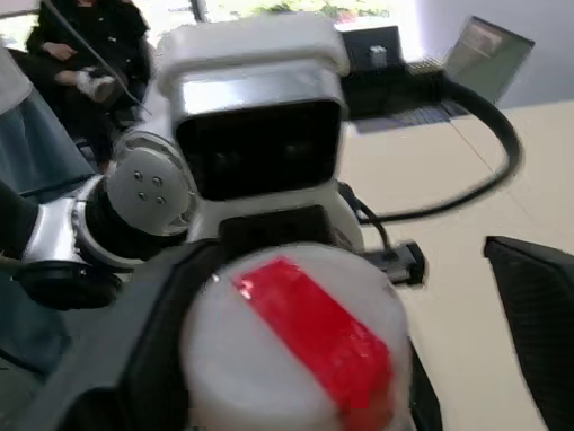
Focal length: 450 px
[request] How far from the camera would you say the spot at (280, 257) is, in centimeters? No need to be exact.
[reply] 9 centimeters
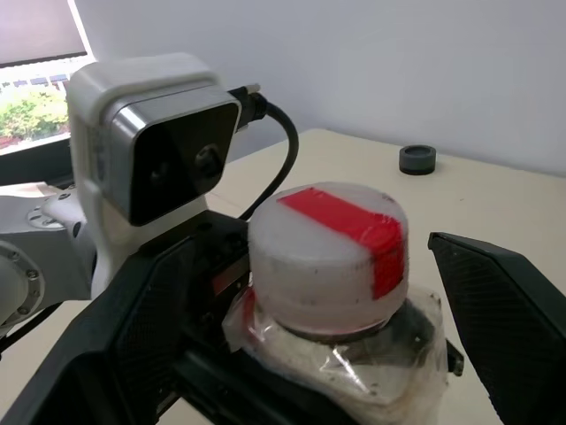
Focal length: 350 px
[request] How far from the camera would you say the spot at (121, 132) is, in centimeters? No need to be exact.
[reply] 9 centimeters
